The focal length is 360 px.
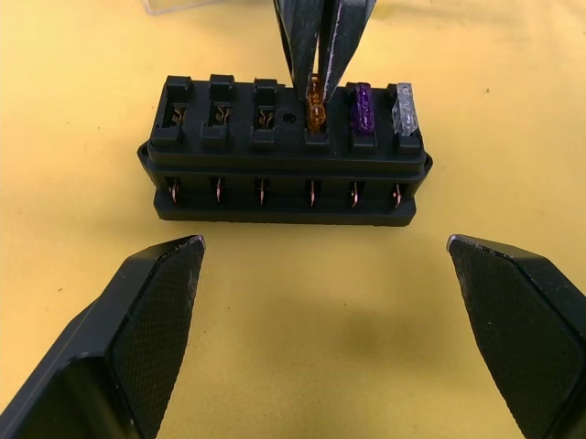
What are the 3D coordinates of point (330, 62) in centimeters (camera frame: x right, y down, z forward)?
(1.2, -4.7, 10.9)

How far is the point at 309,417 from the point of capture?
10.0 centimetres

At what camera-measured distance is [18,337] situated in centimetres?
10.8

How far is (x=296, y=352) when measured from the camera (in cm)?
10.8

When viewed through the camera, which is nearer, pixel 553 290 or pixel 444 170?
pixel 553 290

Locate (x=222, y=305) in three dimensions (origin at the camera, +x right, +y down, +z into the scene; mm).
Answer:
(-22, 29, 115)

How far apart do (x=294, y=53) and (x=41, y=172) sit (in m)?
0.108

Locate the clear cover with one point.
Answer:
[179,6]

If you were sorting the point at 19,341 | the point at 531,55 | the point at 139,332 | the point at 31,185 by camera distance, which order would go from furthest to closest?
the point at 531,55, the point at 31,185, the point at 19,341, the point at 139,332

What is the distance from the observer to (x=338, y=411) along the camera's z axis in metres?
0.100

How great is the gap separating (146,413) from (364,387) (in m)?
0.063

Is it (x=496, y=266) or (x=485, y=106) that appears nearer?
(x=496, y=266)

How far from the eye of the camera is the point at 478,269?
0.281ft

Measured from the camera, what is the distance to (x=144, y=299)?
0.065m

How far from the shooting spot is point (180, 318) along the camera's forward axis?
83mm

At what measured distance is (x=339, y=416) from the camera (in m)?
0.100

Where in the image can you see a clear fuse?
(403, 110)

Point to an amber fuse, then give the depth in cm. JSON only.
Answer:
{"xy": [316, 112], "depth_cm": 11.4}

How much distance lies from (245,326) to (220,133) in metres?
0.061

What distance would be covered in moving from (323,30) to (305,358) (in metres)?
0.100

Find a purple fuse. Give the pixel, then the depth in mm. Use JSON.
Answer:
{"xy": [363, 110], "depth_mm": 114}
